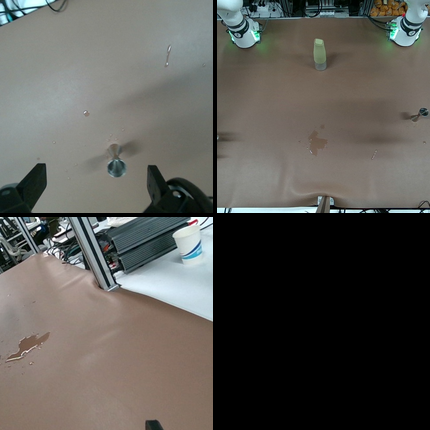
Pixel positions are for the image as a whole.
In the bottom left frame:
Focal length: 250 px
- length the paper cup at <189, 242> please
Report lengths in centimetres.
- 10.2 centimeters.
